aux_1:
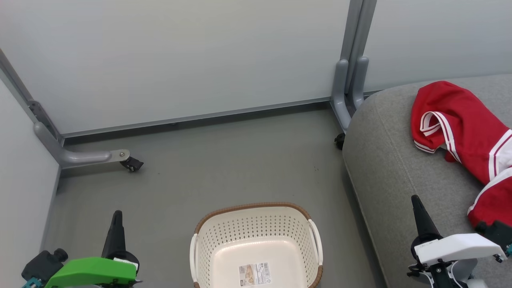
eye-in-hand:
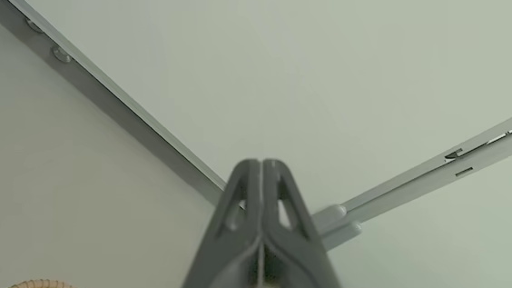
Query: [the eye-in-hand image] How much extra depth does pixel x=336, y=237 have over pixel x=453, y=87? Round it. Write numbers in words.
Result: twenty-three centimetres
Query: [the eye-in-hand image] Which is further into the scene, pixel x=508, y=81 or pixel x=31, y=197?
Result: pixel x=508, y=81
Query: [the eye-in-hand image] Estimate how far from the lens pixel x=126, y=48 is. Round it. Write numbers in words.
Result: seventy-four centimetres
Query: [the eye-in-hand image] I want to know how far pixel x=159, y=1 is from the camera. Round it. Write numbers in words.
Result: sixty-nine centimetres
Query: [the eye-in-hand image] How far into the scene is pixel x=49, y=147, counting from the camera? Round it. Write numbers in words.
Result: sixty-nine centimetres
